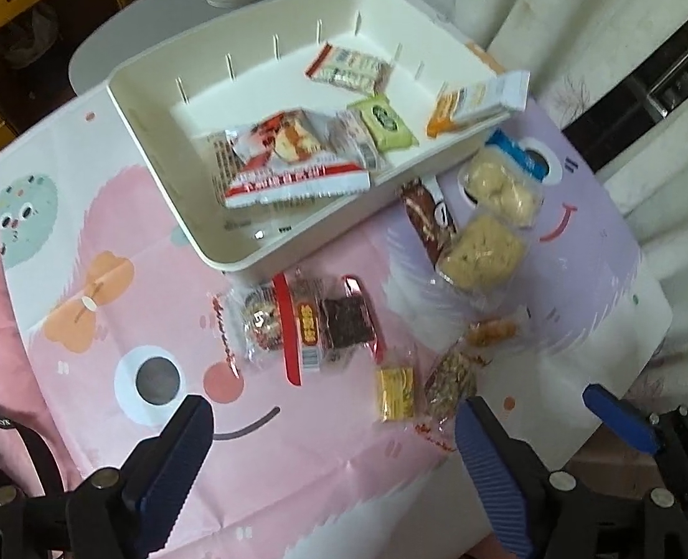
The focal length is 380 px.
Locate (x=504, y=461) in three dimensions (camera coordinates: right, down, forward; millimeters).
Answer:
(39, 43, 79)

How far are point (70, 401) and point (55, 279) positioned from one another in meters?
0.122

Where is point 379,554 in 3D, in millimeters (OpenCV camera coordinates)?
(33, 238, 271)

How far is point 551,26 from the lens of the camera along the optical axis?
1.158ft

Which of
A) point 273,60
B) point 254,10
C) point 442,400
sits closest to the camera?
point 442,400

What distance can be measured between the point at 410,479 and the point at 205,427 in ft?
0.810

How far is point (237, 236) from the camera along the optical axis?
12.80 inches

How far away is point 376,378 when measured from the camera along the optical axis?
31.5cm

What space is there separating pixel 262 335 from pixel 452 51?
1.119ft

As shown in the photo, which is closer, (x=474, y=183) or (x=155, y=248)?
(x=155, y=248)

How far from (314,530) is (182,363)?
181 millimetres

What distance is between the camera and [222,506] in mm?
268

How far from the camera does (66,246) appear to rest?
0.313 metres

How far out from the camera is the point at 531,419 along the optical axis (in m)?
0.321

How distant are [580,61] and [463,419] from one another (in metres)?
0.474

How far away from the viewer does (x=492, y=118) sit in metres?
0.305

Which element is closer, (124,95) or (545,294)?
(124,95)

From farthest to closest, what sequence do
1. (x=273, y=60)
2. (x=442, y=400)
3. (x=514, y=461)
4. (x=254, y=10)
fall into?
(x=273, y=60) → (x=254, y=10) → (x=442, y=400) → (x=514, y=461)

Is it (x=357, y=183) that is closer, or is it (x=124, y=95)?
(x=357, y=183)

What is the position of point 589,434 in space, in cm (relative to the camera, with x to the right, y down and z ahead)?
(26.5, 16.1, 32.4)

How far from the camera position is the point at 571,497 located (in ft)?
0.212

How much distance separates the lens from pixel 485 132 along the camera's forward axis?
321 millimetres

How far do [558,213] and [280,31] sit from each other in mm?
380
